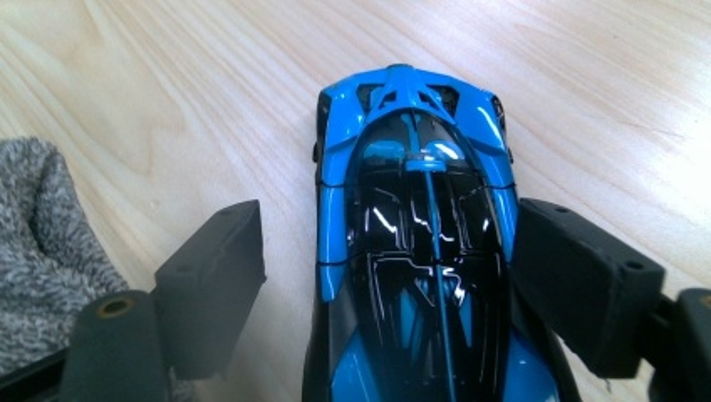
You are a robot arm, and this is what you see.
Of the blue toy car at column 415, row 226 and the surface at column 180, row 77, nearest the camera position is the blue toy car at column 415, row 226.
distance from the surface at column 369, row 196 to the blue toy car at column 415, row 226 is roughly 0.7 in
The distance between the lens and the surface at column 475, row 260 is 3.7 in.
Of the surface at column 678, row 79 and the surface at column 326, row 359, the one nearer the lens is the surface at column 326, row 359.
